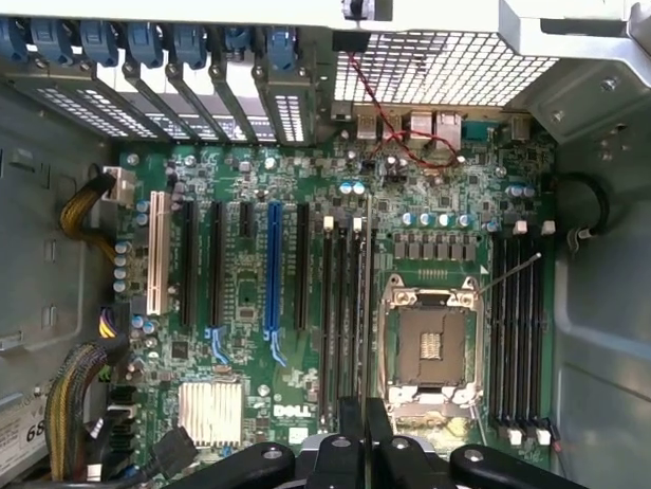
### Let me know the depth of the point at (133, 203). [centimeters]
Approximately 30.3 cm.

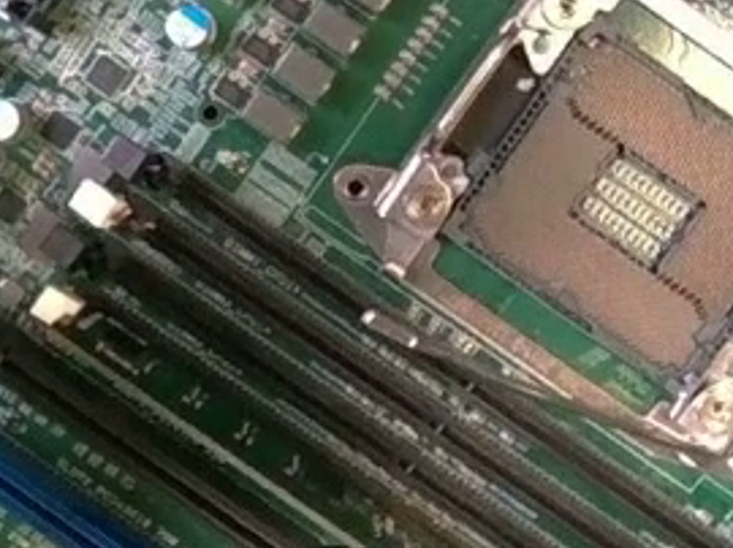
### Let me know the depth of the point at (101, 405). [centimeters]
Approximately 21.1 cm.

